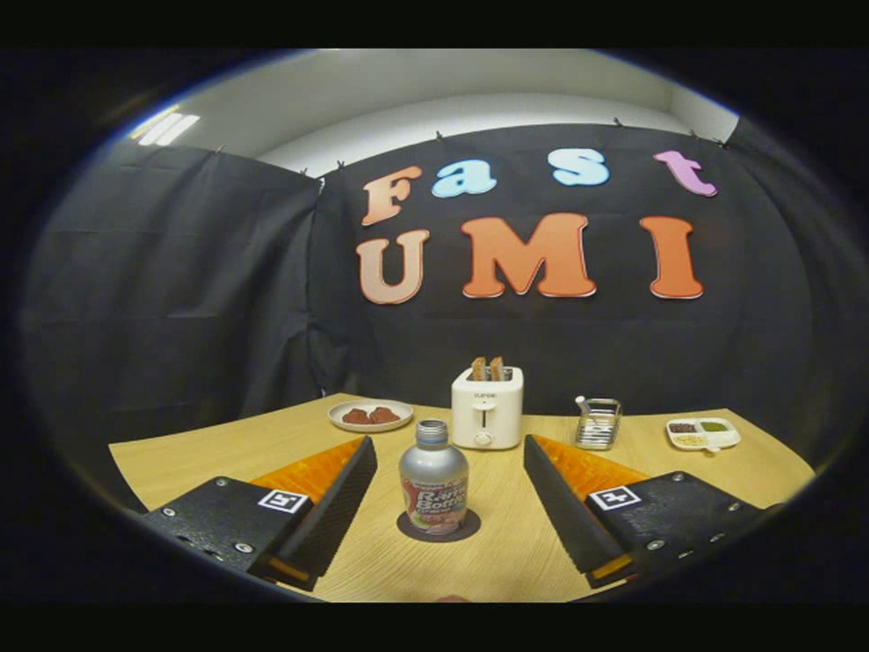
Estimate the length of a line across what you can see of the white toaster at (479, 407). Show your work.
Real span ~ 12.5 cm
Opposite edges: (451, 407), (521, 408)
Span in the image = sqrt((521 - 451)**2 + (408 - 407)**2) = 70 px
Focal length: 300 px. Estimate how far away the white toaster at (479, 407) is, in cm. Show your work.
Depth = focal length * real span / span in the image = 300 * 12.5 / 70 = 53.6 cm
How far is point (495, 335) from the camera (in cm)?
79.4
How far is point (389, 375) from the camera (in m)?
0.97
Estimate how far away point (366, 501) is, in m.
0.34
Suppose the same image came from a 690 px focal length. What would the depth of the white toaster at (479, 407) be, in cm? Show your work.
Depth = focal length * real span / span in the image = 690 * 12.5 / 70 = 123.2 cm
